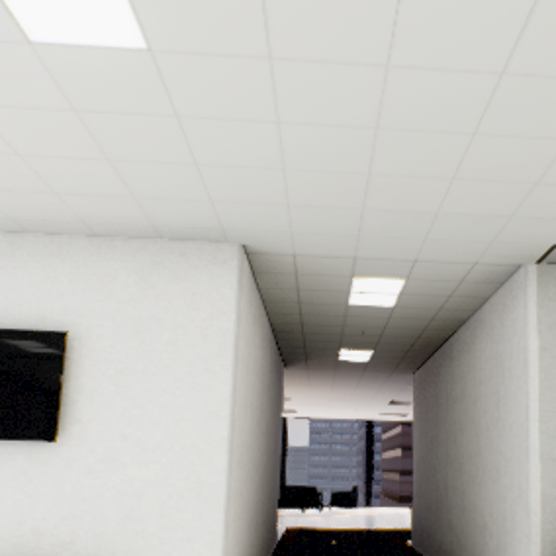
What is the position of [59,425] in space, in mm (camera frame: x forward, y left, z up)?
(4734, 1574, -1119)

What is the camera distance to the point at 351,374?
11349mm

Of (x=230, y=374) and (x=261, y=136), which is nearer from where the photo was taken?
(x=261, y=136)

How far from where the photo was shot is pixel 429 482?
867 centimetres

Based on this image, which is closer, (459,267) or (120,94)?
(120,94)

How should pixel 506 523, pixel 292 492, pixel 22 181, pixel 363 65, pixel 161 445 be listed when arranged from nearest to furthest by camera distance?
1. pixel 363 65
2. pixel 22 181
3. pixel 161 445
4. pixel 506 523
5. pixel 292 492

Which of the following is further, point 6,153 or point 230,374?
point 230,374

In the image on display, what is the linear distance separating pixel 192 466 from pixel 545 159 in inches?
124

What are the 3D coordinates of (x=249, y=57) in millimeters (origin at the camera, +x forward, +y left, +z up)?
(2882, 95, 904)

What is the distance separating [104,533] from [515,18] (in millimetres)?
4079

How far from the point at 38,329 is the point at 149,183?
1.61 meters

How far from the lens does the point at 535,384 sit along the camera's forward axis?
4.70 meters

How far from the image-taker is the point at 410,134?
3326 mm

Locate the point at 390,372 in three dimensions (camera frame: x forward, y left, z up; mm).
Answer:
(10908, -2042, -1733)

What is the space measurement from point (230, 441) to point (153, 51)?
2749 mm

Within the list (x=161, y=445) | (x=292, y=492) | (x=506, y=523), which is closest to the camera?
(x=161, y=445)

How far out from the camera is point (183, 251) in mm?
5074

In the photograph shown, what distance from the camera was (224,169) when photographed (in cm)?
389

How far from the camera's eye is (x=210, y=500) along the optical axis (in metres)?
4.49

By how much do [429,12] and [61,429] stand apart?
3752 mm

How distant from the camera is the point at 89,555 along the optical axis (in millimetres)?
4437

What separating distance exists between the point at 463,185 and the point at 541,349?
1.78 meters

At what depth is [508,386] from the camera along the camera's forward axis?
5.22 m
